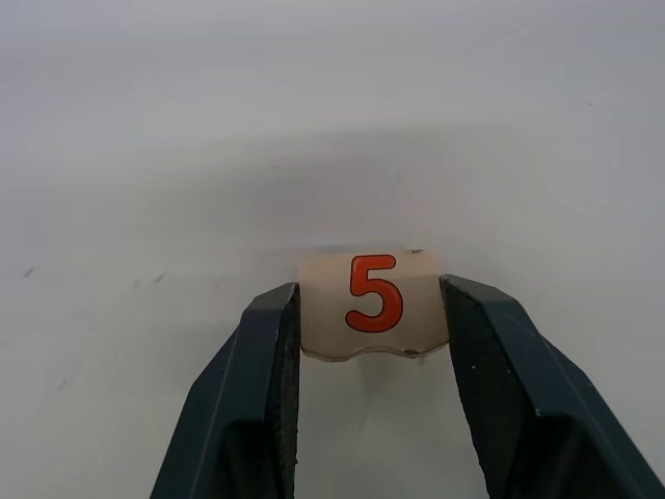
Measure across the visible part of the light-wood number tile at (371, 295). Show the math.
Physical size ≈ 2.5 cm
Edges: (369, 254), (375, 351)
Apparent size = √((375 − 369)² + (351 − 254)²) = 97 px
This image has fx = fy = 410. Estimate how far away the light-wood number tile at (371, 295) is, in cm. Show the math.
Distance = focal length × physical size ÷ apparent size = 410 × 2.5 ÷ 97 = 10.6 cm
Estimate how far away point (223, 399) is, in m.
0.06
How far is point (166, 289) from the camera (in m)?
0.13
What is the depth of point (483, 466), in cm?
7.4
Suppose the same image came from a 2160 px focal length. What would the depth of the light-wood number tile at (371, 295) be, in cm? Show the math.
Distance = focal length × physical size ÷ apparent size = 2160 × 2.5 ÷ 97 = 55.7 cm
